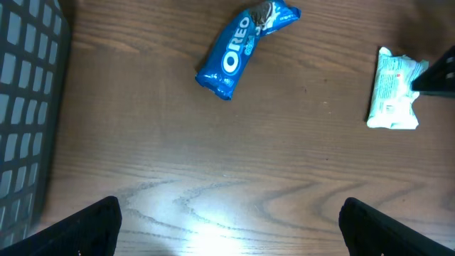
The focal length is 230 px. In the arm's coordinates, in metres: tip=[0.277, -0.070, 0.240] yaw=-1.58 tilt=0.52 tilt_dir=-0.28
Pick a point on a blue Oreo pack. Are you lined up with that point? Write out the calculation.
Blue Oreo pack: pixel (261, 20)
Going straight down, the gripper lands at: (203, 157)
Error right in the picture ≈ 0.075 m
Error up in the picture ≈ 0.192 m
Picture right, in the arm's axes = (cos(yaw), sin(yaw)) = (cos(-1.58), sin(-1.58)) = (-0.009, -1.000)
Picture up, in the arm's axes = (-sin(yaw), cos(yaw)) = (1.000, -0.009)
Move = error right · picture right + error up · picture up = 0.075 · (-0.009, -1.000) + 0.192 · (1.000, -0.009) = (0.191, -0.077) m
Target = tip + move = (0.277, -0.070) + (0.191, -0.077) = (0.468, -0.147) m
Length of the move = √(0.191² + (-0.077)²) = 0.206 m
Lined up (within 0.02 m)? 0.206 ≥ 0.02, so no
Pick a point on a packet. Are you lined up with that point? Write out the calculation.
Packet: pixel (392, 116)
Going straight down, the gripper lands at: (203, 157)
Error right in the picture ≈ 0.318 m
Error up in the picture ≈ 0.069 m
Picture right, in the arm's axes = (cos(yaw), sin(yaw)) = (cos(-1.58), sin(-1.58)) = (-0.009, -1.000)
Picture up, in the arm's axes = (-sin(yaw), cos(yaw)) = (1.000, -0.009)
Move = error right · picture right + error up · picture up = 0.318 · (-0.009, -1.000) + 0.069 · (1.000, -0.009) = (0.066, -0.319) m
Target = tip + move = (0.277, -0.070) + (0.066, -0.319) = (0.343, -0.389) m
Length of the move = √(0.066² + (-0.319)²) = 0.326 m
Lined up (within 0.02 m)? 0.326 ≥ 0.02, so no
